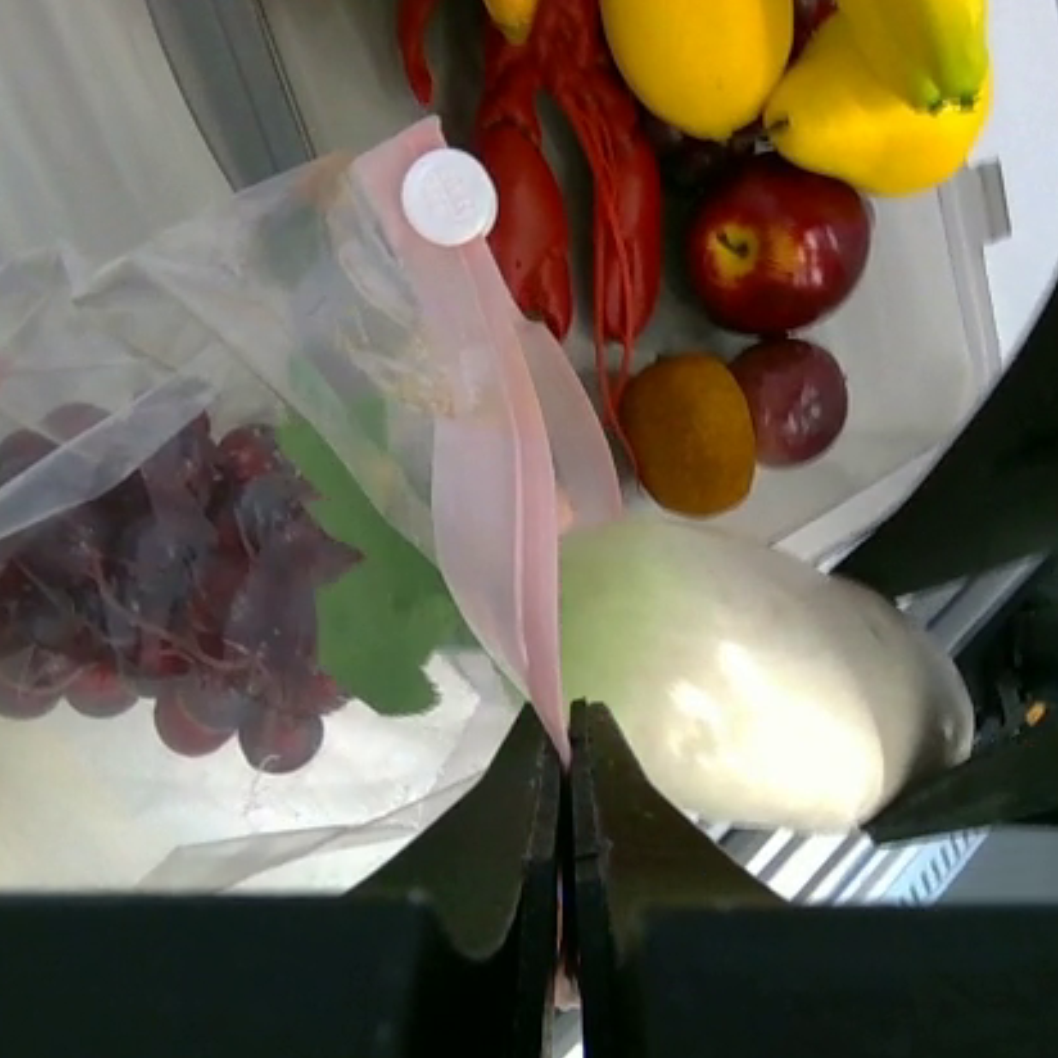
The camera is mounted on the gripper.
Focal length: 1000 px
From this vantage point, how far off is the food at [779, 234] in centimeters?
About 40.1 cm.
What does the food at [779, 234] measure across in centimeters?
My estimate is 7.3 cm.
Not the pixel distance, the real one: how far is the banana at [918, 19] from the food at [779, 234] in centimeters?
About 10.2 cm.
